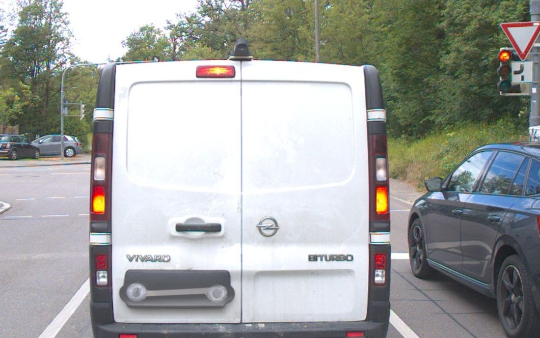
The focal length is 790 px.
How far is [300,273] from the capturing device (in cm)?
465

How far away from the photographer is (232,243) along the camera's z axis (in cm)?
461

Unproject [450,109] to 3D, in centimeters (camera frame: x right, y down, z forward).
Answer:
(656, -208, 2911)

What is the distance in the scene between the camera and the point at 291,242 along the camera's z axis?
4.66 metres

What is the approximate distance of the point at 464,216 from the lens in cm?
731

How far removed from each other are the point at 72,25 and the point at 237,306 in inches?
2590

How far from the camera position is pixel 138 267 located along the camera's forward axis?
459cm

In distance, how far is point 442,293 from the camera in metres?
7.84

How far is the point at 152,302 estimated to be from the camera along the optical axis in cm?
452

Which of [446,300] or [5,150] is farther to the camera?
[5,150]

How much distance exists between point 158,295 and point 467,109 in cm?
2551

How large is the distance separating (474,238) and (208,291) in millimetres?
3207

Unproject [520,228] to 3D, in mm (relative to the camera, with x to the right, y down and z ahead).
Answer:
(1956, 442, 6326)

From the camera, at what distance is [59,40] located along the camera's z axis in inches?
2599

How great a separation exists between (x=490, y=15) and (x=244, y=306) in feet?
68.1

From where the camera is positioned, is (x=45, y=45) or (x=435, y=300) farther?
(x=45, y=45)

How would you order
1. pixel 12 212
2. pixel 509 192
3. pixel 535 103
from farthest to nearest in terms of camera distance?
pixel 535 103 → pixel 12 212 → pixel 509 192

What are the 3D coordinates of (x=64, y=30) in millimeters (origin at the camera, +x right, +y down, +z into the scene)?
(-17762, -11378, 67206)

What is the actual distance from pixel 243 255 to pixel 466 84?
24.2 m

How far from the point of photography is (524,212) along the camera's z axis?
6.18m

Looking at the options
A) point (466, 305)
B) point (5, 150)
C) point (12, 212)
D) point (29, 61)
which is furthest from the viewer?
point (29, 61)

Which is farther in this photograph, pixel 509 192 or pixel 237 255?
pixel 509 192

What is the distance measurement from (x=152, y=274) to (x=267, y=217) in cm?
73
